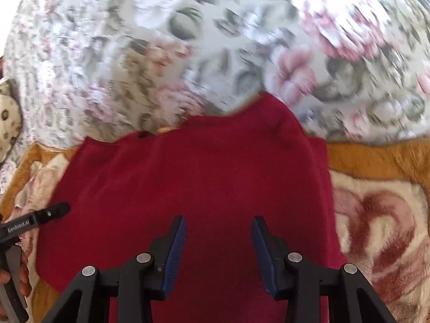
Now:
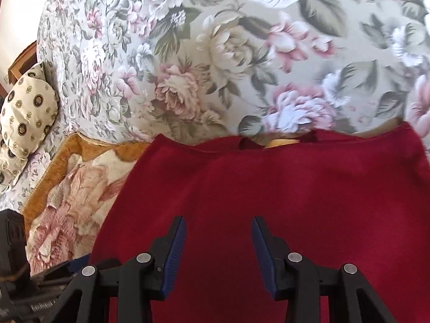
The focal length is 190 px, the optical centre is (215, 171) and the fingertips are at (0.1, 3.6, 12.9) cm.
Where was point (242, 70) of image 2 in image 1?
[133, 81]
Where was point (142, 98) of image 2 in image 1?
[78, 109]
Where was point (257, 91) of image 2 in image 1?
[143, 94]
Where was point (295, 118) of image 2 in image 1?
[173, 110]
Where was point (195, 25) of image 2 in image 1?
[105, 51]
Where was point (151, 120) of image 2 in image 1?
[86, 126]
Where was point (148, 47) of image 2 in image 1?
[79, 69]
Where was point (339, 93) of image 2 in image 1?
[199, 83]
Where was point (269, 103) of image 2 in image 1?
[153, 102]
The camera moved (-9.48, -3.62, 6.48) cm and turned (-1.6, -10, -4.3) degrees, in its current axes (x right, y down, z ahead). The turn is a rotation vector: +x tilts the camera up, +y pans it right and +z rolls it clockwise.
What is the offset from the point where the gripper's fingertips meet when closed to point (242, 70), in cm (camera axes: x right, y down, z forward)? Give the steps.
In image 1: (133, 81)
Lens distortion: too large to triangulate
Depth by eye ≈ 18.1 cm
Right of the camera ≈ 2.8 cm
Down from the camera ≈ -10.7 cm
Offset = (right, down, depth) - fingertips = (2.8, -10.7, 18.1) - (0.1, 3.6, 12.9) = (2.7, -14.3, 5.2) cm
Would closing now pinch that exact spot? no
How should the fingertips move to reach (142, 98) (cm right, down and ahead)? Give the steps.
In image 1: (78, 109)
Lens distortion: too large to triangulate
Depth by eye ≈ 27.2 cm
Right of the camera ≈ -11.7 cm
Down from the camera ≈ -11.6 cm
Offset = (right, down, depth) - fingertips = (-11.7, -11.6, 27.2) - (0.1, 3.6, 12.9) = (-11.8, -15.2, 14.3) cm
Would closing now pinch that exact spot? no
